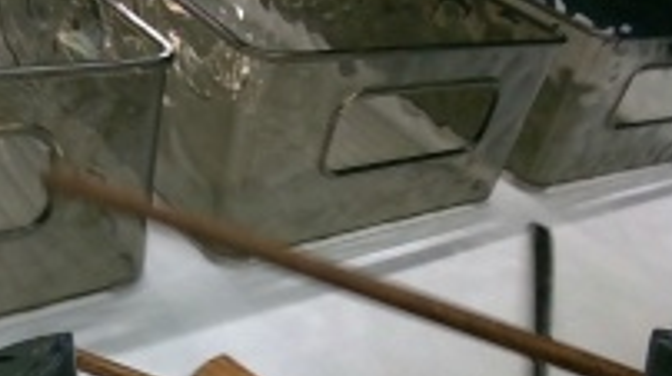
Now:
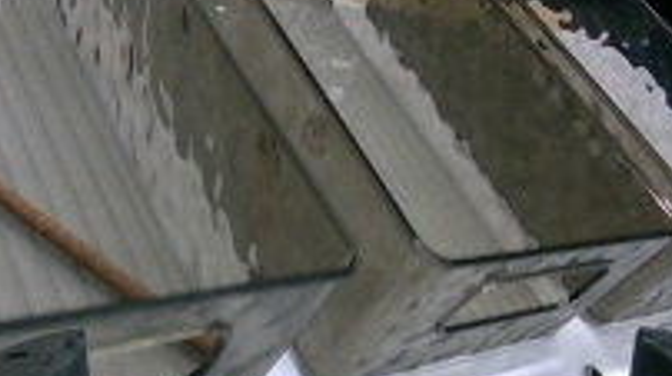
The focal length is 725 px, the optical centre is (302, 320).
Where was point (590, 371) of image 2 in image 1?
[534, 226]
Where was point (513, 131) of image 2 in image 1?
[401, 34]
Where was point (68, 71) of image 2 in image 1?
out of view
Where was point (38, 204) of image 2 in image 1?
out of view
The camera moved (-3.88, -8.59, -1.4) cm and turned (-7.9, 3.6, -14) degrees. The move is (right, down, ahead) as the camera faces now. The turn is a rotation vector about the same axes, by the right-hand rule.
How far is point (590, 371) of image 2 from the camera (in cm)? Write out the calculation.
In image 1: (534, 226)
Lens distortion: small
With the camera's turn undone = (534, 226) rotated by (7.9, -3.6, 14) degrees = (518, 180)
Shift in y = 180 − 371 = -191 px
Pixels from centre = 180 − 320 = -140 px
Depth = (focal length × move down − pixels from centre × move ahead) ÷ shift = (725 × (-8.59) − (-140) × (-1.4)) ÷ (-191) = (-6227.75 − 196) ÷ (-191) = -6423.75 ÷ (-191) = 33.6 cm
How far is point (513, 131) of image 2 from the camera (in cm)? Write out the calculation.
In image 1: (401, 34)
Lens distortion: small
With the camera's turn undone = (401, 34) rotated by (7.9, -3.6, 14) degrees = (442, -55)
Shift in y = -55 − 131 = -186 px
Pixels from centre = -55 − 320 = -375 px
Depth = (focal length × move down − pixels from centre × move ahead) ÷ shift = (725 × (-8.59) − (-375) × (-1.4)) ÷ (-186) = (-6227.75 − 525) ÷ (-186) = -6752.75 ÷ (-186) = 36.3 cm
